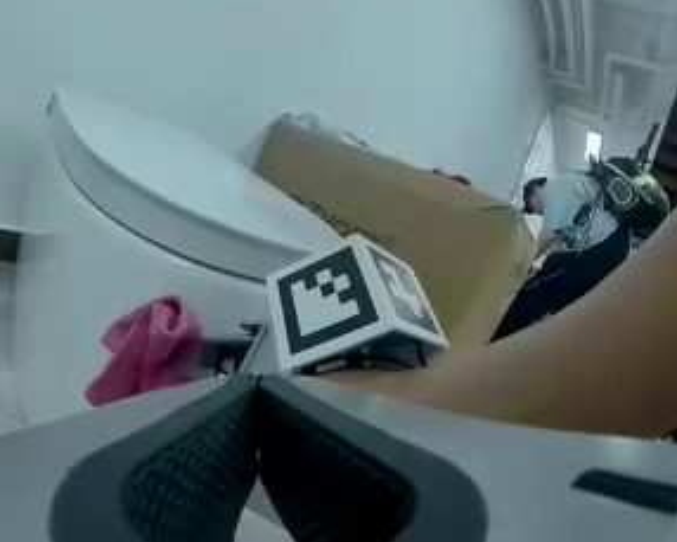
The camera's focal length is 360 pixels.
Along the camera's viewing axis, the surface at (289, 147) is 106.0 centimetres out.
The surface at (417, 50) sits 148.2 centimetres from the camera.
Looking at the surface at (479, 100) and the surface at (271, 95), what sits nearer the lens is the surface at (271, 95).
The segment joining the surface at (403, 41) and the surface at (479, 100) has a length of 105.6 centimetres.
